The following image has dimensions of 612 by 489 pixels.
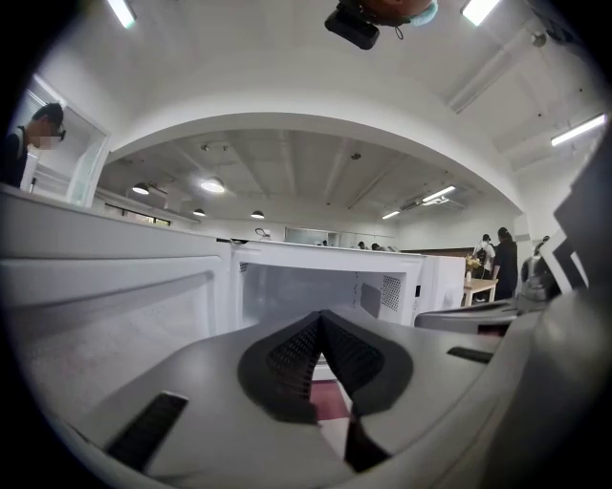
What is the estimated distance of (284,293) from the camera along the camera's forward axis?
438 millimetres

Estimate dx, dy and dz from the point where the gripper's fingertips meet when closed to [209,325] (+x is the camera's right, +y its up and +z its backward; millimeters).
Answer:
(-134, -45, -29)

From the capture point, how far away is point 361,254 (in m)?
0.220

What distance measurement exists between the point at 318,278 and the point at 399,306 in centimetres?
26.9

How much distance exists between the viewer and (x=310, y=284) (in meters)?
0.457

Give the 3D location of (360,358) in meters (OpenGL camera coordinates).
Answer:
(0.025, -0.064, -0.066)

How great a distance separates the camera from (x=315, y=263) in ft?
0.691

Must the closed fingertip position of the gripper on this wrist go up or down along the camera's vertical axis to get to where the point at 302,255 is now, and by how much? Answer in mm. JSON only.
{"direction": "up", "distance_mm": 36}

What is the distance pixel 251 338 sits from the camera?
2.56 inches

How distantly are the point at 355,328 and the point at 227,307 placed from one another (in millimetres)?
176

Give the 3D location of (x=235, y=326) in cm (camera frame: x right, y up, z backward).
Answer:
(-12.1, -12.7, -18.8)

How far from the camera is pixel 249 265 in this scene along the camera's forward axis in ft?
0.752

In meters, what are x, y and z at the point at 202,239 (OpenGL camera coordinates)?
(-0.105, 0.004, -0.116)

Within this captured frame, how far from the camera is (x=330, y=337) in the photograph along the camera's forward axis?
9.5 centimetres

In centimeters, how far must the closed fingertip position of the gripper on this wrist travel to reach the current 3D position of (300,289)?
35.8

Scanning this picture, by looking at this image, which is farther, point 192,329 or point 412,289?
point 412,289

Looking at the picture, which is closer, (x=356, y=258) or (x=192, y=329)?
(x=192, y=329)

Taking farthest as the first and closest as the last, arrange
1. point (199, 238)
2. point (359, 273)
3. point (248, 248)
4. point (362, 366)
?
point (359, 273), point (248, 248), point (199, 238), point (362, 366)

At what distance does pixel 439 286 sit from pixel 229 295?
33.9cm

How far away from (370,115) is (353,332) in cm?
141.6

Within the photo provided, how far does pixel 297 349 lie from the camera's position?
7.6 centimetres

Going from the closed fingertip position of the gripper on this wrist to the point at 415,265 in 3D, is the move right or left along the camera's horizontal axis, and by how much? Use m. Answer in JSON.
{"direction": "right", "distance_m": 0.175}

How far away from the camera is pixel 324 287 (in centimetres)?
46.0

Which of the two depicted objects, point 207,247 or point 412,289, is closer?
point 207,247

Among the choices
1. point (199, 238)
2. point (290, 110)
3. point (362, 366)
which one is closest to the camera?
point (362, 366)

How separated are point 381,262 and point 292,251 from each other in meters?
0.143

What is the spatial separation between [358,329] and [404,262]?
20.1cm
